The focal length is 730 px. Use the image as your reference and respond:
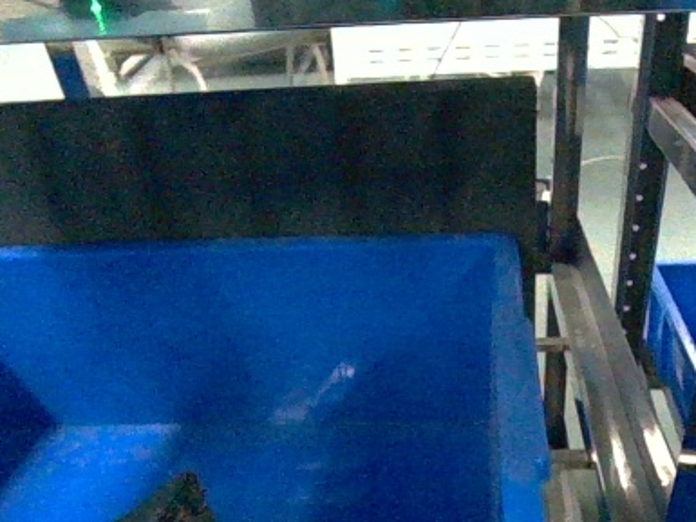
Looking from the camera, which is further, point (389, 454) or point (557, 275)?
point (557, 275)

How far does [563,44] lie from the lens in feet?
2.884

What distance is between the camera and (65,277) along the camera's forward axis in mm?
581

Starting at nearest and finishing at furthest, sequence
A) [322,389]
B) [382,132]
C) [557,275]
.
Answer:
[382,132] → [322,389] → [557,275]

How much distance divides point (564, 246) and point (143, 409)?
0.618 m

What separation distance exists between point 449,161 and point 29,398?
408 mm

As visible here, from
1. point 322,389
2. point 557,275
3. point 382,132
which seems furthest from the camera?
point 557,275

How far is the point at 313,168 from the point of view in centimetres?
52.8

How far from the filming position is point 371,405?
58.7 cm

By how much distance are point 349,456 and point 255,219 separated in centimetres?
19.7

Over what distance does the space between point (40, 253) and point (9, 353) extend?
0.338ft

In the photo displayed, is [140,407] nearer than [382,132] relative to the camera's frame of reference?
No

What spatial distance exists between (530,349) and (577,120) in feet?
1.979

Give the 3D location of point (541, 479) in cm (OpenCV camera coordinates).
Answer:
(8.6, 9.7, 30.9)

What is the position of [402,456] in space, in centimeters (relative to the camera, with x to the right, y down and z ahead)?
(4.3, 15.4, 56.0)

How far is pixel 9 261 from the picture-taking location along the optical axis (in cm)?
58.2

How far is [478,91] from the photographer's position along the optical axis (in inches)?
19.41

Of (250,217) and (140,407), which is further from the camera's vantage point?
(140,407)

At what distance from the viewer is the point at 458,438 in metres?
0.566

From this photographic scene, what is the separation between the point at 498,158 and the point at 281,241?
0.167m

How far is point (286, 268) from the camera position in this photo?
544 millimetres

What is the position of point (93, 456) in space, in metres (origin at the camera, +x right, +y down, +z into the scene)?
(-0.207, 0.162, 0.614)

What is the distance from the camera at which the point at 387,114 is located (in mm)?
505
